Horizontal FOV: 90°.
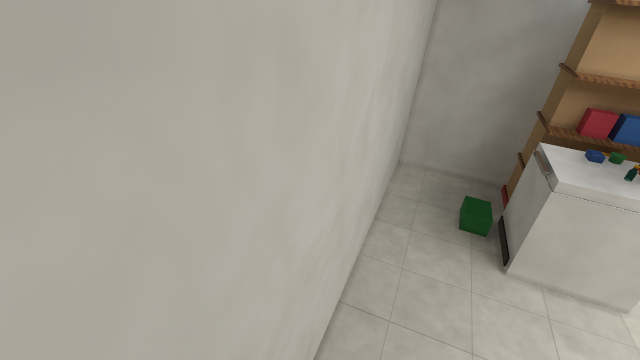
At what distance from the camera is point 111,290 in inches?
13.23

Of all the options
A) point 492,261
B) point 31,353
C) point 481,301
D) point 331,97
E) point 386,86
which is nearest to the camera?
point 31,353

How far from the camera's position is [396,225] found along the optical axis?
113.55 inches

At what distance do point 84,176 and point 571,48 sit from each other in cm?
358.7

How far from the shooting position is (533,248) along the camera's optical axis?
7.521ft

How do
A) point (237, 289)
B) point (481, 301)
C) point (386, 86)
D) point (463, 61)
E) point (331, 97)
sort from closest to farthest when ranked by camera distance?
1. point (237, 289)
2. point (331, 97)
3. point (386, 86)
4. point (481, 301)
5. point (463, 61)

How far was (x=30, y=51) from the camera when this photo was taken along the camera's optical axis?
0.217 metres

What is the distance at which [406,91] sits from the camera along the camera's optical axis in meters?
2.650

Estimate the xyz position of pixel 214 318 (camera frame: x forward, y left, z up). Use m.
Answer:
(0.567, 0.188, -0.246)

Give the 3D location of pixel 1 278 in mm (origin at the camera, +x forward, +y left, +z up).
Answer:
(237, 237, -73)

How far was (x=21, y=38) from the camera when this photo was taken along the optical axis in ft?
0.691

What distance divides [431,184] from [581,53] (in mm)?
1691

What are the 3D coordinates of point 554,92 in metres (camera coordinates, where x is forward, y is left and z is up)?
(2.838, -2.087, 0.779)

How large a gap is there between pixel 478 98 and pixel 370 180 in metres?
2.000

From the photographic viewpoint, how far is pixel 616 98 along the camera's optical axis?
249.9cm

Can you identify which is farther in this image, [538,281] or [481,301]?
[538,281]

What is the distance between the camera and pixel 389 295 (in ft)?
7.270

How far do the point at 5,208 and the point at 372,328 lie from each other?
2.057 m

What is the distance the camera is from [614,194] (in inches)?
76.81

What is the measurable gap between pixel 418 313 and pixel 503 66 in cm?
247.0

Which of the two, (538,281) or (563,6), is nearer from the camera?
(538,281)

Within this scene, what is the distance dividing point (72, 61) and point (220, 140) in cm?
21.0

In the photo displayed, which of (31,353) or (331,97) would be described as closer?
(31,353)
